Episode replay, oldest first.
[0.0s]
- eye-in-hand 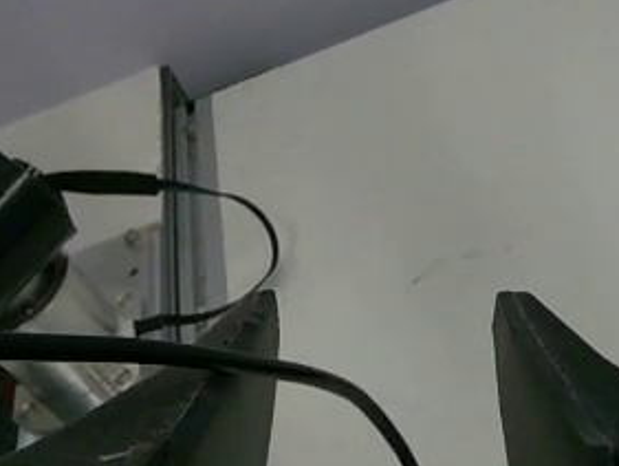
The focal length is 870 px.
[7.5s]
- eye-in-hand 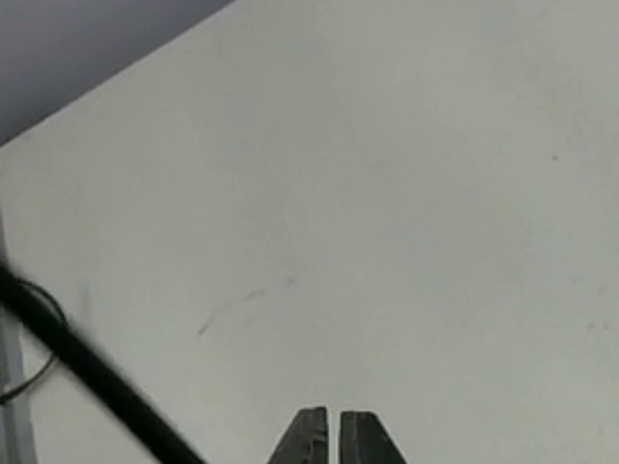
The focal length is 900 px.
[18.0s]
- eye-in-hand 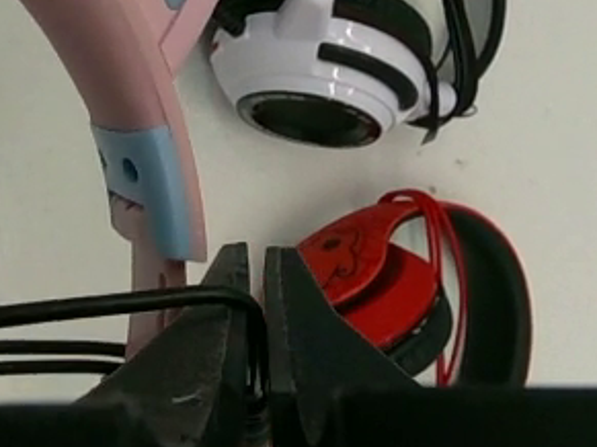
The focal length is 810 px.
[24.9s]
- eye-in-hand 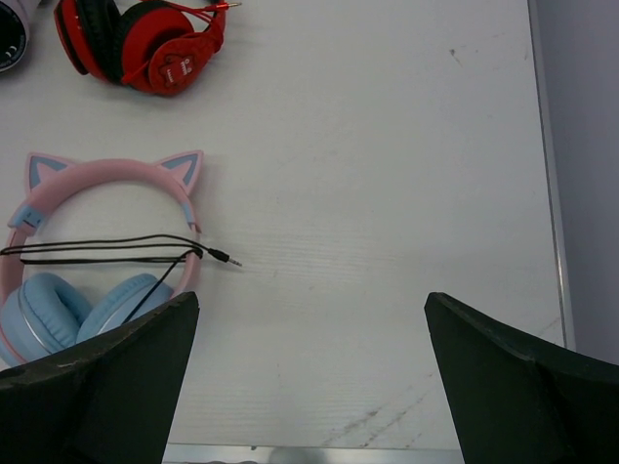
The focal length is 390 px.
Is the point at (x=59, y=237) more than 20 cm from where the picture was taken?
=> yes
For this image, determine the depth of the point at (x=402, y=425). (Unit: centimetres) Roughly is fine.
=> 36 cm
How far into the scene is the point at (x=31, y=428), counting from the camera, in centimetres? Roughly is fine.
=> 6 cm
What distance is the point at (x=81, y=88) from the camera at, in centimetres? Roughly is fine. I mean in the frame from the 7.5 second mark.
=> 72 cm
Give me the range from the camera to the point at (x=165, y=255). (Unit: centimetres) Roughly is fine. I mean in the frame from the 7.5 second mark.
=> 54 cm
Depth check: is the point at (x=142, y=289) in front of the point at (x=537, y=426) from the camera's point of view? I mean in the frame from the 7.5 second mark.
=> no
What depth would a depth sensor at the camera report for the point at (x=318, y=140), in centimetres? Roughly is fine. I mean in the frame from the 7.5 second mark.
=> 54 cm
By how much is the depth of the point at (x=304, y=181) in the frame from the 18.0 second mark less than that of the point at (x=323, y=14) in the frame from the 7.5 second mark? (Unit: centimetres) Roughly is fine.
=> 19 cm
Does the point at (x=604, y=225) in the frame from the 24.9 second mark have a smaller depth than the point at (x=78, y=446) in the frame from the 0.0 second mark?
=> no
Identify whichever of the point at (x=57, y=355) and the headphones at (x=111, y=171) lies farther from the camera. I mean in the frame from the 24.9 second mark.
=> the headphones at (x=111, y=171)
